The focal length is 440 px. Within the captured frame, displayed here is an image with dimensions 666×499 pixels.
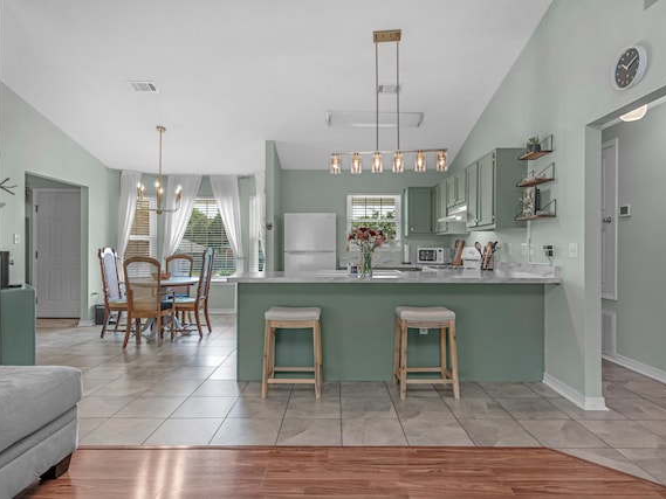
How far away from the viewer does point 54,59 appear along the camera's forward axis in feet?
14.0

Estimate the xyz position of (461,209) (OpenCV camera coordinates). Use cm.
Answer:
(147, -45, 505)

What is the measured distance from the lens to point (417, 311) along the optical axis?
3.31m

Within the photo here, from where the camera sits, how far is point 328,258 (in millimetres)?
6274

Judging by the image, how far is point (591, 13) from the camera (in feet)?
10.1

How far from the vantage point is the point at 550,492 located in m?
2.04

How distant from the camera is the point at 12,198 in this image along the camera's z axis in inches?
200

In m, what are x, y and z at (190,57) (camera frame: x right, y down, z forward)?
(-1.36, -1.83, 4.22)

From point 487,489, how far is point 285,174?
5.61 meters

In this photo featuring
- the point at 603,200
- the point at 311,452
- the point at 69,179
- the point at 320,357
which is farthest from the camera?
the point at 69,179

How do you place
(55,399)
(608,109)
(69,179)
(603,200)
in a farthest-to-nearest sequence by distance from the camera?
(69,179), (603,200), (608,109), (55,399)

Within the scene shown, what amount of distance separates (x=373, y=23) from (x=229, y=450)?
3.45 meters

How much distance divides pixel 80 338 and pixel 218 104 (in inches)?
133

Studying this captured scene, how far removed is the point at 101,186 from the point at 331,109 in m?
3.98

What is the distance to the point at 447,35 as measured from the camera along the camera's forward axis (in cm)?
395

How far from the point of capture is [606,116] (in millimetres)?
2880

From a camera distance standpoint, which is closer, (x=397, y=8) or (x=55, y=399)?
(x=55, y=399)

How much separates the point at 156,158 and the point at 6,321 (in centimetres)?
377

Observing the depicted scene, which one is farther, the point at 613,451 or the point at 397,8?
the point at 397,8

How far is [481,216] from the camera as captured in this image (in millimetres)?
4420

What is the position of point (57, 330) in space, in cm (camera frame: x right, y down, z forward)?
(-378, 111, 609)

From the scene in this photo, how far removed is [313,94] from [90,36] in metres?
2.16

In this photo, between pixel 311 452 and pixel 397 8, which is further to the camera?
pixel 397 8
